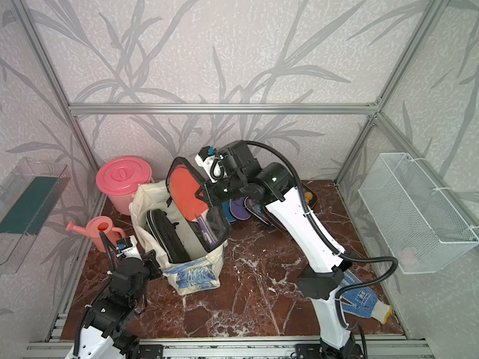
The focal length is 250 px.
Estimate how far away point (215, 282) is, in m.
0.90
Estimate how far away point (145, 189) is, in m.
0.88
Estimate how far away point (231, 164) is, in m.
0.54
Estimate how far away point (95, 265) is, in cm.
94.6
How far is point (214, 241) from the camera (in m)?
0.71
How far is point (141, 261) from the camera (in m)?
0.60
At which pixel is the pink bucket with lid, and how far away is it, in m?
(114, 176), 0.989 m
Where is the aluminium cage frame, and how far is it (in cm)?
(98, 187), 96.6 cm
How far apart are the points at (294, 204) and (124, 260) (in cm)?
40.8
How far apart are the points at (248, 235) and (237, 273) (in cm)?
17.5
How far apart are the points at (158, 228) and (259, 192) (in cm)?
48.0
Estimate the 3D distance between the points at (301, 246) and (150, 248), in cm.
46.3
